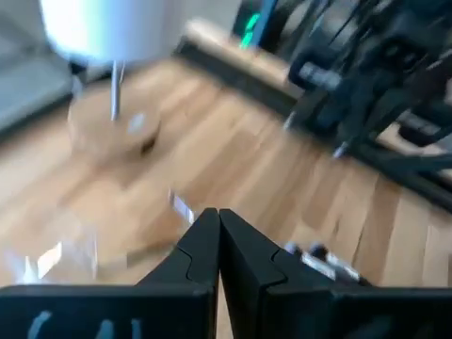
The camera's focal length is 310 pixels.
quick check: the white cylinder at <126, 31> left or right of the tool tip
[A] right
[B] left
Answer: B
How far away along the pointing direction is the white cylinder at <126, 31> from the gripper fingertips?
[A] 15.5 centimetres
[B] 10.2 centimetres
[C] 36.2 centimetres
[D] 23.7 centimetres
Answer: D
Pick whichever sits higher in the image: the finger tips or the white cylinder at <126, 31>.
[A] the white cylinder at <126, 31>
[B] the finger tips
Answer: A
